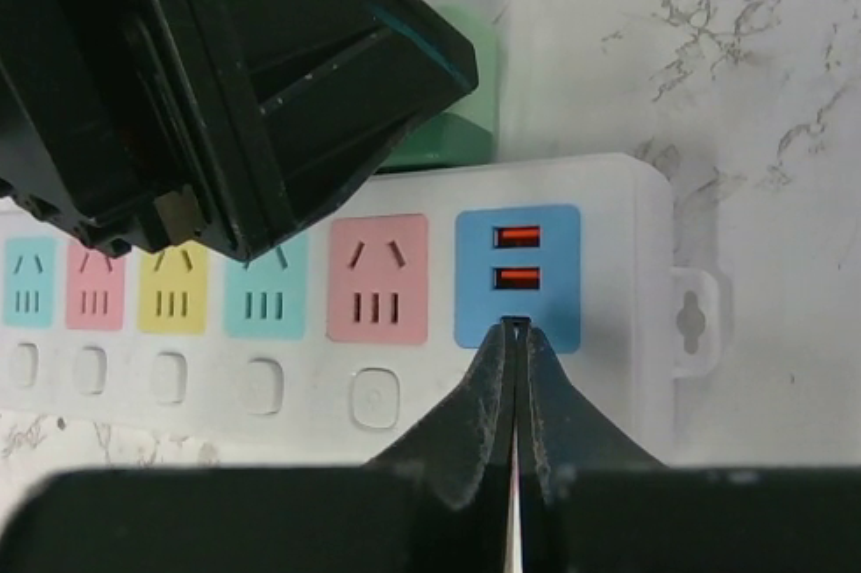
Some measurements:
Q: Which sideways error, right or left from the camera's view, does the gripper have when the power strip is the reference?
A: right
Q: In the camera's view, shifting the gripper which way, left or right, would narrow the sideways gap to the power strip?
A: left
